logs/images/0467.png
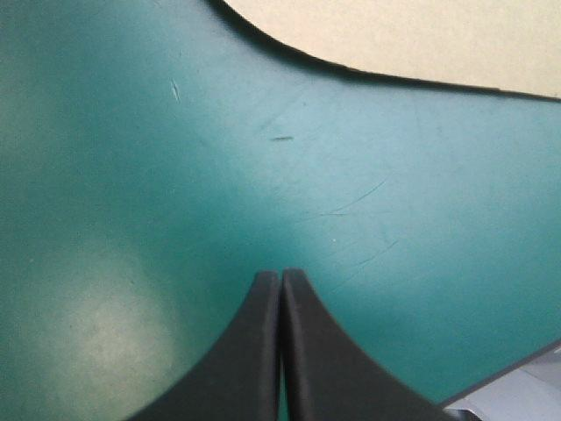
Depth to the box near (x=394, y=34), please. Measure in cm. 19.2cm.
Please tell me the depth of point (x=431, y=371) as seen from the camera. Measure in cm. 18.2cm.
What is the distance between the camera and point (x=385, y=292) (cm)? 18.4cm.
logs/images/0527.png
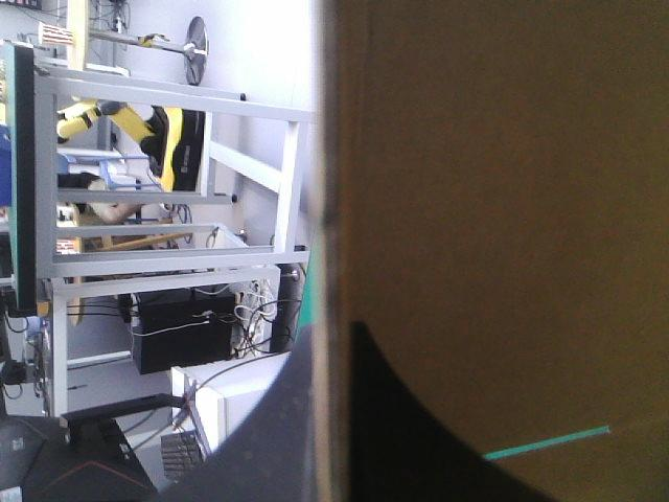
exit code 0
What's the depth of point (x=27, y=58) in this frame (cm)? 139.4cm.
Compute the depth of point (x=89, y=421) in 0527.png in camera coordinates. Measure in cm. 164.1cm.
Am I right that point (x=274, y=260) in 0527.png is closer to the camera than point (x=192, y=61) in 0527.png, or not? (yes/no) Yes.
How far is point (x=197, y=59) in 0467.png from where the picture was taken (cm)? 19.2cm.
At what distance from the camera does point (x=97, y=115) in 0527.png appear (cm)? 297.6cm.
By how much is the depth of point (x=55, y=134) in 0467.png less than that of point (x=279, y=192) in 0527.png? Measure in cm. 200.0cm.
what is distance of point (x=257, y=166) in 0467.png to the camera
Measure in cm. 18.8cm.
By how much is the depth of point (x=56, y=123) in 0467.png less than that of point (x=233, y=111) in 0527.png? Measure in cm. 168.4cm.
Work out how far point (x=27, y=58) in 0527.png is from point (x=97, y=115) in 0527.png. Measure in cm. 167.7cm.
